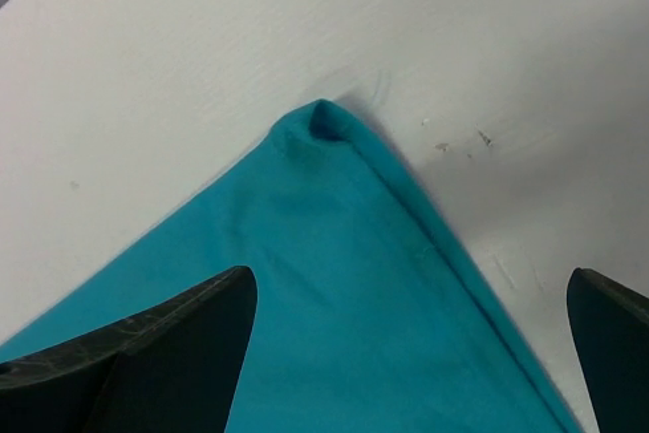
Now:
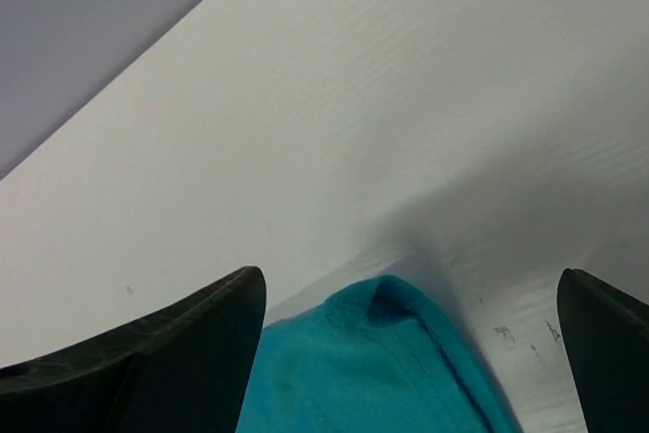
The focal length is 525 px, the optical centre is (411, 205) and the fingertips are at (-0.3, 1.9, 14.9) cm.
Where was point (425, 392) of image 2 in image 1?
[363, 210]
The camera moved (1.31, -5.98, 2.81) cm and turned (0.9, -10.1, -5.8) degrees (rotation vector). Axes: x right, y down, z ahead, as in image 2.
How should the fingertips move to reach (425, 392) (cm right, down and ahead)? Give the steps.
Match in image 1: (363, 210)
Lens distortion: small
Corrected for the turn = (363, 210) rotated by (-0.9, 10.1, 5.8) degrees = (455, 218)
Parallax in y = 218 - 392 = -174 px
Pixels from centre = 218 - 205 = 13 px
Depth = (focal length * move down - pixels from centre * move ahead) / parallax = (525 * (-5.98) - 13 * 2.81) / (-174) = (-3139.5 - 36.53) / (-174) = -3176.03 / (-174) = 18.3 cm
Right of the camera = (x - centre x) * depth / focal length = (425 - 411) * 18.3 / 525 = 0.5 cm
Down from the camera = (y - centre y) * depth / focal length = (392 - 205) * 18.3 / 525 = 6.5 cm
Offset = (right, down, depth) - fingertips = (0.5, 6.5, 18.3) - (-0.3, 1.9, 14.9) = (0.8, 4.6, 3.4) cm
Between the fingers? no
